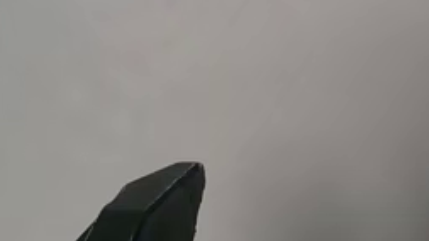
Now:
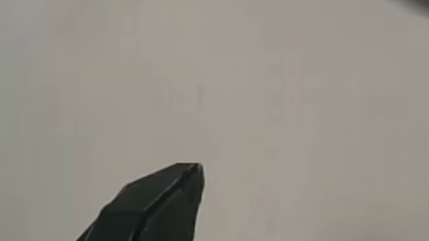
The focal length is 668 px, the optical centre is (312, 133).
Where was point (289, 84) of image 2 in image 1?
out of view
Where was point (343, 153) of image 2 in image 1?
out of view
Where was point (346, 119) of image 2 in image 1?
out of view
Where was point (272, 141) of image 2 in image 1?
out of view
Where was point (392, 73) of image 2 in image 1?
out of view
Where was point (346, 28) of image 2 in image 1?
out of view
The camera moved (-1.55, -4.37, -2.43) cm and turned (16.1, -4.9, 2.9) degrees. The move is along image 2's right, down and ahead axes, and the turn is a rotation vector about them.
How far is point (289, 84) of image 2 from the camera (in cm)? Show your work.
Same point in image 1: out of view, so can't triangulate
Estimated depth: about 23.6 cm
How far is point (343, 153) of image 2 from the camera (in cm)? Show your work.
Same point in image 1: out of view, so can't triangulate
Estimated depth: about 23.0 cm
